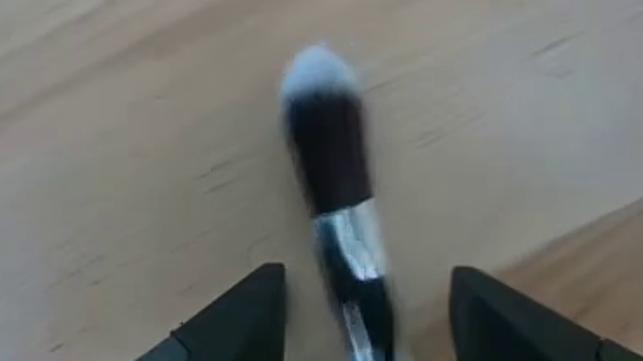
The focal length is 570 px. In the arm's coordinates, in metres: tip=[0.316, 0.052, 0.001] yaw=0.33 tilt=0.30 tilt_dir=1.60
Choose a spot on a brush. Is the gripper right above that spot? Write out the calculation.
Brush: at (319, 89)
Going straight down, the gripper lands at: (378, 295)
Gap right in the picture ~ -0.012 m
Gap up in the picture ~ 0.040 m
Picture right, in the arm's axes = (cos(yaw), sin(yaw)) = (cos(0.33), sin(0.33)) = (0.946, 0.324)
Picture up, in the arm's axes = (-sin(yaw), cos(yaw)) = (-0.324, 0.946)
Move = gap right * picture right + gap up * picture up = -0.012 * (0.946, 0.324) + 0.040 * (-0.324, 0.946) = (-0.024, 0.034) m
New position = tip + move = (0.316, 0.052) + (-0.024, 0.034) = (0.292, 0.086) m
Length of the move = sqrt((-0.024)**2 + 0.034**2) = 0.042 m
Lined up (within 0.02 m)? 0.042 >= 0.02, so no
